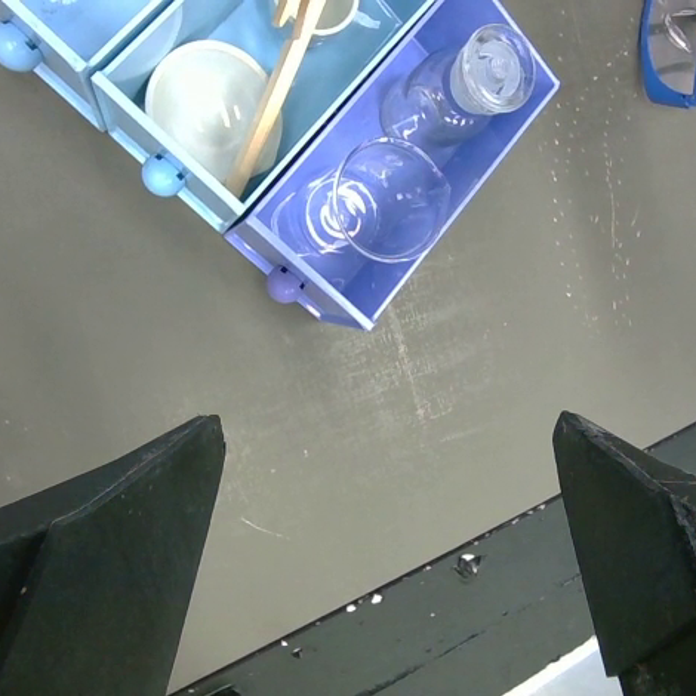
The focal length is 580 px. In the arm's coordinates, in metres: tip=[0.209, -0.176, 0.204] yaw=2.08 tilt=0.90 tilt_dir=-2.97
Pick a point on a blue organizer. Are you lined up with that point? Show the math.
Blue organizer: pixel (123, 40)
Where the gripper would land if lowered straight down: (260, 378)
Gap right in the image ≈ -0.066 m
Gap up in the image ≈ 0.141 m
Image right, in the arm's axes = (cos(yaw), sin(yaw)) = (cos(2.08), sin(2.08)) = (-0.487, 0.873)
Image up, in the arm's axes = (-sin(yaw), cos(yaw)) = (-0.873, -0.487)
Move = gap right × image right + gap up × image up = -0.066 × (-0.487, 0.873) + 0.141 × (-0.873, -0.487) = (-0.091, -0.126) m
New position = tip + move = (0.209, -0.176) + (-0.091, -0.126) = (0.118, -0.302) m
Distance to move = √((-0.091)² + (-0.126)²) = 0.155 m
Lined up (within 0.02 m)? 0.155 ≥ 0.02, so no
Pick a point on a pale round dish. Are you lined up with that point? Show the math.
Pale round dish: pixel (208, 85)
Where the gripper would land if lowered straight down: (260, 378)
Gap right in the image ≈ -0.031 m
Gap up in the image ≈ 0.144 m
Image right, in the arm's axes = (cos(yaw), sin(yaw)) = (cos(2.08), sin(2.08)) = (-0.487, 0.873)
Image up, in the arm's axes = (-sin(yaw), cos(yaw)) = (-0.873, -0.487)
Move = gap right × image right + gap up × image up = -0.031 × (-0.487, 0.873) + 0.144 × (-0.873, -0.487) = (-0.111, -0.097) m
New position = tip + move = (0.209, -0.176) + (-0.111, -0.097) = (0.098, -0.273) m
Distance to move = √((-0.111)² + (-0.097)²) = 0.147 m
Lined up (within 0.02 m)? 0.147 ≥ 0.02, so no
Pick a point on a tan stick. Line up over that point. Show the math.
Tan stick: pixel (290, 51)
Where the gripper would land if lowered straight down: (260, 378)
Gap right in the image ≈ 0.004 m
Gap up in the image ≈ 0.156 m
Image right, in the arm's axes = (cos(yaw), sin(yaw)) = (cos(2.08), sin(2.08)) = (-0.487, 0.873)
Image up, in the arm's axes = (-sin(yaw), cos(yaw)) = (-0.873, -0.487)
Move = gap right × image right + gap up × image up = 0.004 × (-0.487, 0.873) + 0.156 × (-0.873, -0.487) = (-0.138, -0.072) m
New position = tip + move = (0.209, -0.176) + (-0.138, -0.072) = (0.071, -0.248) m
Distance to move = √((-0.138)² + (-0.072)²) = 0.156 m
Already lined up (within 0.02 m)? 0.156 ≥ 0.02, so no
